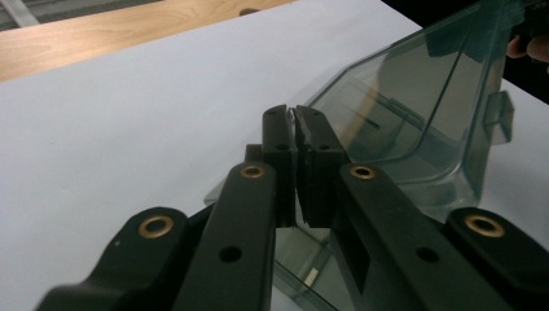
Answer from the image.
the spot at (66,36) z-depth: 12in.
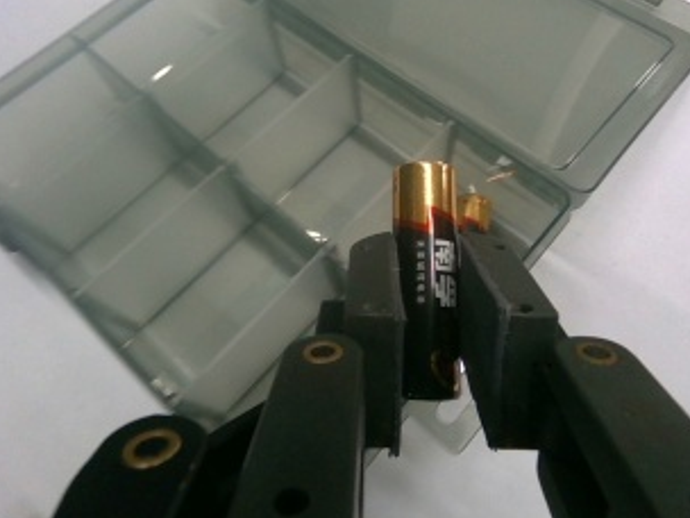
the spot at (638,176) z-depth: 8in.
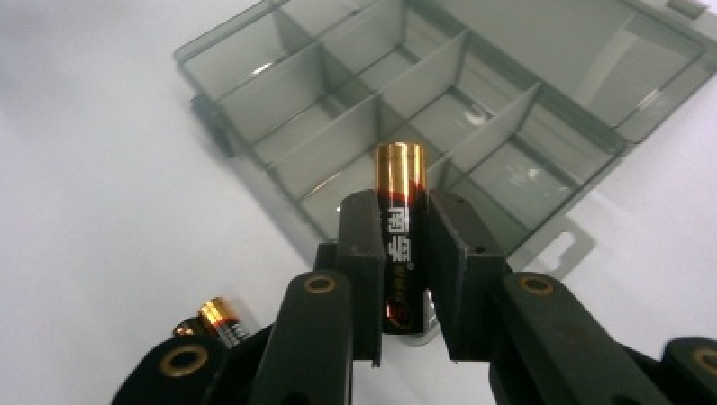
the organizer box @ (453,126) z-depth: 9in.
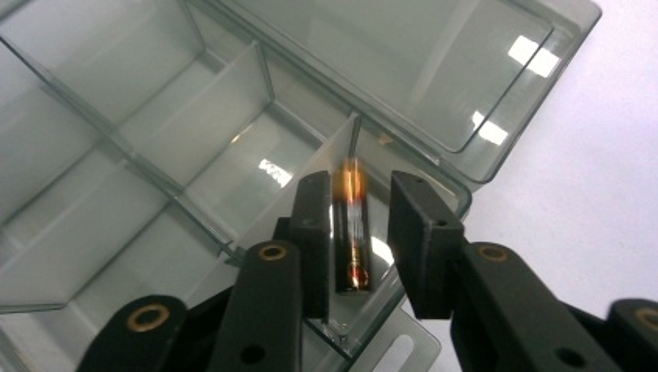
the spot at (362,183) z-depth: 6in.
